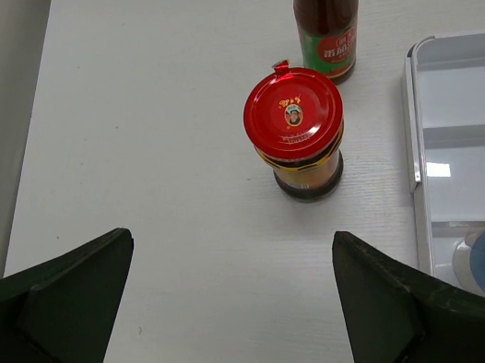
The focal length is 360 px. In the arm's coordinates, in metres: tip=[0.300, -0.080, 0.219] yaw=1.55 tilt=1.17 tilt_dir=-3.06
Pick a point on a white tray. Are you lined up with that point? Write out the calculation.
White tray: pixel (474, 86)
Going straight down, the gripper lands at: (286, 273)
Gap right in the image ≈ 0.182 m
Gap up in the image ≈ 0.168 m
Image right, in the arm's axes = (cos(yaw), sin(yaw)) = (cos(1.55), sin(1.55)) = (0.021, 1.000)
Image up, in the arm's axes = (-sin(yaw), cos(yaw)) = (-1.000, 0.021)
Move = gap right × image right + gap up × image up = 0.182 × (0.021, 1.000) + 0.168 × (-1.000, 0.021) = (-0.164, 0.186) m
Goal = tip + move = (0.300, -0.080) + (-0.164, 0.186) = (0.136, 0.106) m
Distance to move = √((-0.164)² + 0.186²) = 0.248 m
Lined up (within 0.02 m)? 0.248 ≥ 0.02, so no
